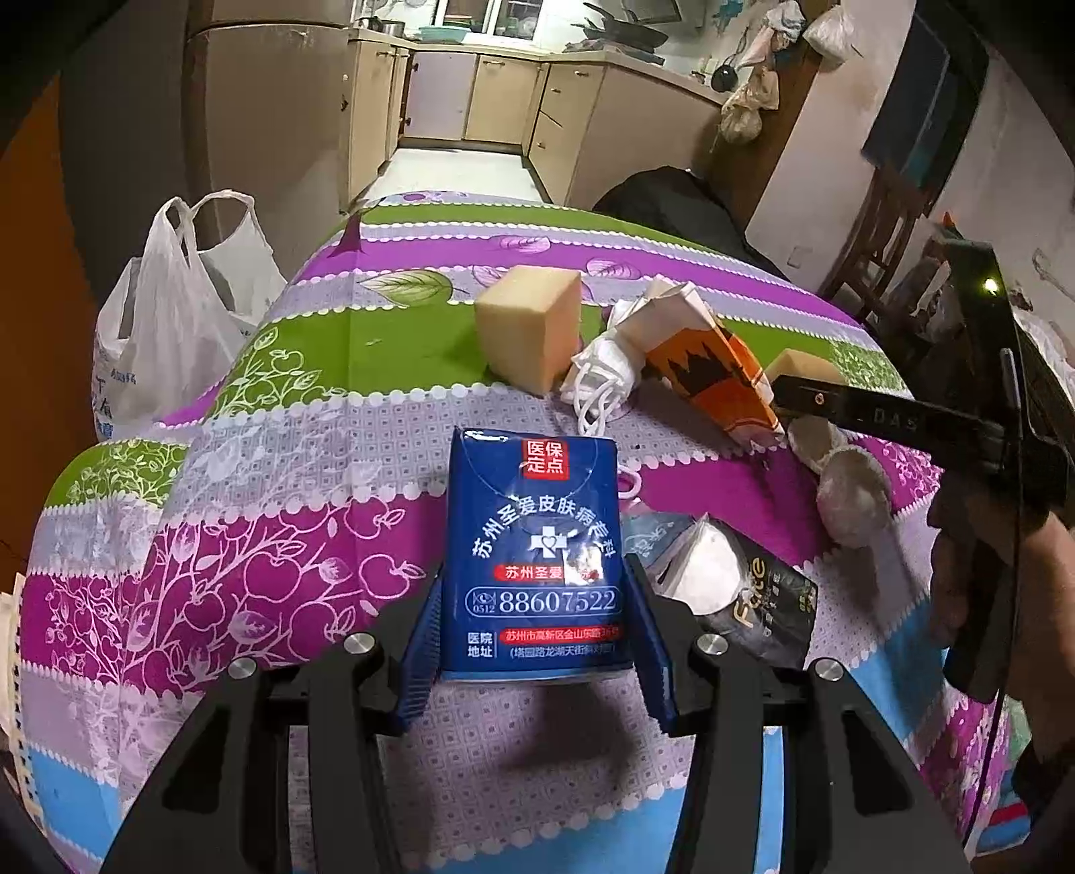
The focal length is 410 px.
Compared to the blue tissue packet near 533,559, is the dark wrapper near 739,599 more to the left or to the right in this photo?
[1] right [2] left
[1] right
hey, in this photo is the larger sponge block near 530,327 on the left or right side of the dark wrapper near 739,599?
[1] left [2] right
[1] left
Hey, can you tell me if the blue tissue packet near 533,559 is narrower than 79 millimeters?
[1] No [2] Yes
[2] Yes
With respect to the dark wrapper near 739,599, what is the relative position of the tangled face mask near 601,384 along the camera's left/right, up/down and forward/back axes?
[1] left 41 millimeters, up 77 millimeters, forward 46 millimeters [2] right 41 millimeters, down 77 millimeters, forward 46 millimeters [3] right 41 millimeters, up 77 millimeters, forward 46 millimeters [4] left 41 millimeters, down 77 millimeters, forward 46 millimeters
[1] left 41 millimeters, up 77 millimeters, forward 46 millimeters
Is the larger sponge block near 530,327 a place that the blue tissue packet near 533,559 reaches by moving closer to the camera or farther from the camera?
[1] farther [2] closer
[1] farther
